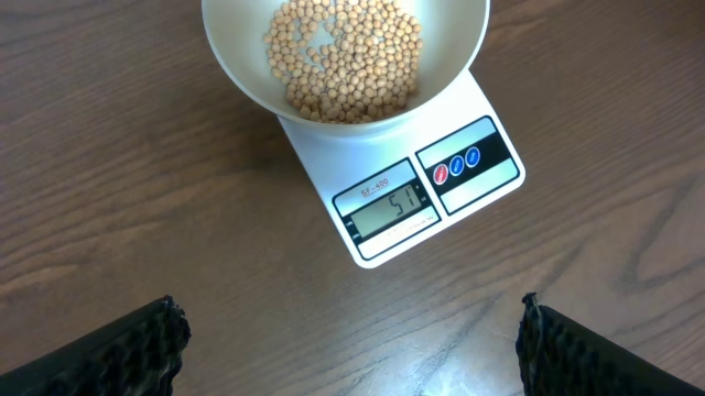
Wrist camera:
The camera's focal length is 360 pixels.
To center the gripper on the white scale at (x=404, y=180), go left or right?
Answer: right
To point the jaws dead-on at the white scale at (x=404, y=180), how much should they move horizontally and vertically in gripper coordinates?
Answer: right: 0.037 m / down: 0.036 m
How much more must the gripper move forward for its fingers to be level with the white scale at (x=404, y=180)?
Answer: 0.181 m
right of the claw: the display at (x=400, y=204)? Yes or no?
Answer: yes
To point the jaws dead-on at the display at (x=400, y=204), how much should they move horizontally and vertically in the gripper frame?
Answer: right: 0.034 m / down: 0.051 m
